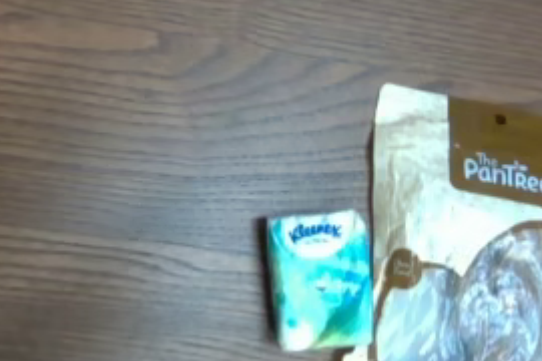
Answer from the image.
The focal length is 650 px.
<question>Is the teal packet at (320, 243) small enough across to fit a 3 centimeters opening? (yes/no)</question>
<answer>No</answer>
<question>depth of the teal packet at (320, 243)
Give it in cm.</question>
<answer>The teal packet at (320, 243) sits about 36.0 centimeters away.</answer>
